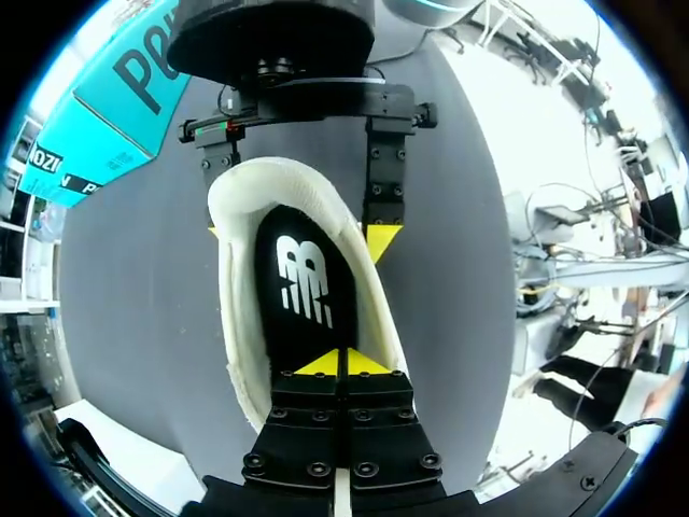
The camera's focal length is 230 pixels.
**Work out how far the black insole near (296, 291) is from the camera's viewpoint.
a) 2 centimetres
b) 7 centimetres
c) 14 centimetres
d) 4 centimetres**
c) 14 centimetres

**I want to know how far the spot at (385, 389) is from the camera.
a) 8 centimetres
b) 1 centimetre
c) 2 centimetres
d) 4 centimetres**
a) 8 centimetres

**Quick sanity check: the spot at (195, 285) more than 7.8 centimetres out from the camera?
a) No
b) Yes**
b) Yes

